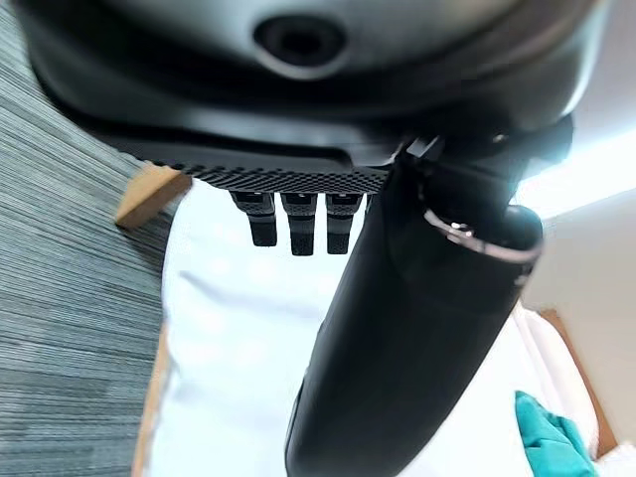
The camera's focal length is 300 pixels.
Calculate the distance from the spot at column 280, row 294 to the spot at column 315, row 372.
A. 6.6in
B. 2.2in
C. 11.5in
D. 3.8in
A. 6.6in
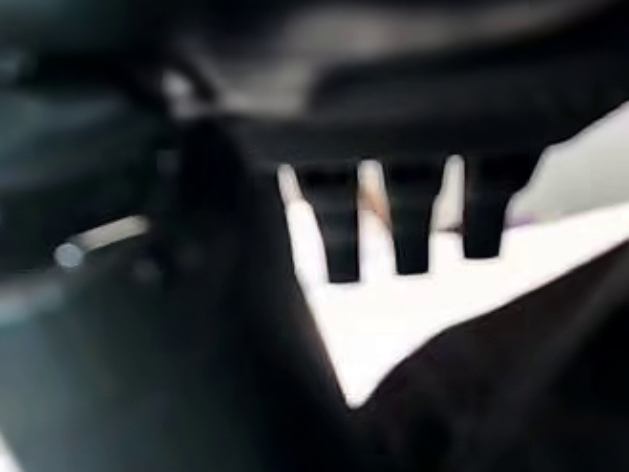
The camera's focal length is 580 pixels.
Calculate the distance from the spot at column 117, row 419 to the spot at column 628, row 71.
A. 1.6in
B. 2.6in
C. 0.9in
B. 2.6in
